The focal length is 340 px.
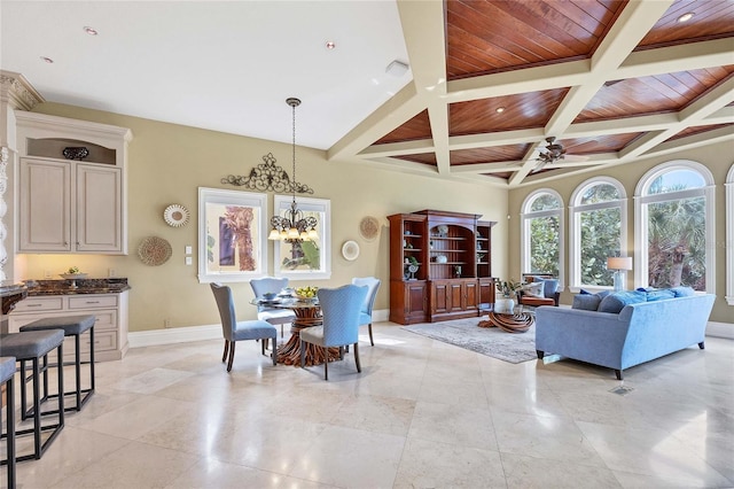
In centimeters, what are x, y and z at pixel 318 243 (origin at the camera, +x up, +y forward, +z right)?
(1, 614, -89)

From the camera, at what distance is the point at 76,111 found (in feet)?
14.6

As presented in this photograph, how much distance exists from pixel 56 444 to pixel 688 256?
27.4 feet

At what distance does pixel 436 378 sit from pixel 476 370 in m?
0.55

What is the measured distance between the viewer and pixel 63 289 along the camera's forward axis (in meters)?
4.03

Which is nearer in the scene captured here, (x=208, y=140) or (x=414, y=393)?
(x=414, y=393)

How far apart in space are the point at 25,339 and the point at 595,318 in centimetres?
489

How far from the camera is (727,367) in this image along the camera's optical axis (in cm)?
382

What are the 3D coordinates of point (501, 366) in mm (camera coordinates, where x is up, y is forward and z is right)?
(-1409, 3887, 1555)

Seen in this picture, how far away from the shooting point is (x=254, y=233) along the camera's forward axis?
5598 mm

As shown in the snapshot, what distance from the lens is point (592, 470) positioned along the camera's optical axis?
2.03m

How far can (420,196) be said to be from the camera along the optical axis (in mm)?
7309

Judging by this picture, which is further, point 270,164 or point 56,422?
point 270,164

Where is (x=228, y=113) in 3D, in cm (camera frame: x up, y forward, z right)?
(183, 468, -192)

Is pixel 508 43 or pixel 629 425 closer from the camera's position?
pixel 629 425

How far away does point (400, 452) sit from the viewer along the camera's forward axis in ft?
7.25

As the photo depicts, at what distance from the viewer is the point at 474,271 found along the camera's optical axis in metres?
7.34

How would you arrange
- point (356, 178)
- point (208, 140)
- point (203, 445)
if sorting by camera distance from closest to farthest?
1. point (203, 445)
2. point (208, 140)
3. point (356, 178)

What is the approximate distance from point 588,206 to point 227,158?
709 cm

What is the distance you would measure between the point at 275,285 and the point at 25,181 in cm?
318

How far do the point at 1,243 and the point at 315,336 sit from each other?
360cm

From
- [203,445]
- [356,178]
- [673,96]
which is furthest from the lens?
[356,178]

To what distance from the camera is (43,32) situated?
9.87 ft
